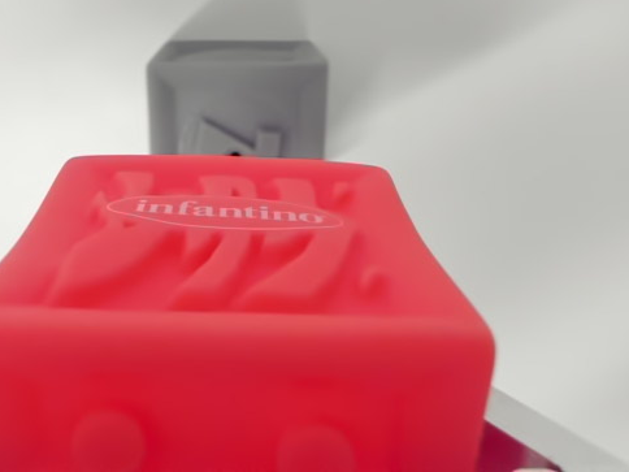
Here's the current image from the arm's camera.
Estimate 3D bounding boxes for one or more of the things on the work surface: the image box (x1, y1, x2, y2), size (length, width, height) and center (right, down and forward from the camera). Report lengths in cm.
gray rubber block: [147, 40, 327, 157], [5.3, 3.0, 5.2], [-2.6, -4.9, 21.8] cm

